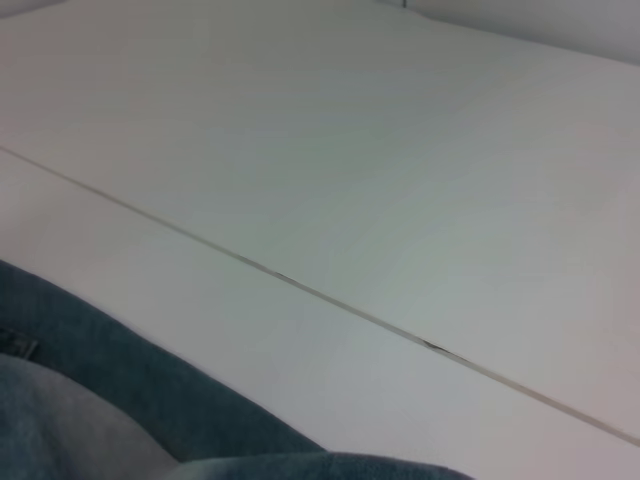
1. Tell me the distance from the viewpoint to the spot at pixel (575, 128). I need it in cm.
59.5
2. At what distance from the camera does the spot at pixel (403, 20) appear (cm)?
86.0
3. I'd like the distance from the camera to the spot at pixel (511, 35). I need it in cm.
81.2
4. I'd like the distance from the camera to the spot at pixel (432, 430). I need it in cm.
30.2
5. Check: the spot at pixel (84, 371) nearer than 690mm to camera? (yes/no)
Yes.
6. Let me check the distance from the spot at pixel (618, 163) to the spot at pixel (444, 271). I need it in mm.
239
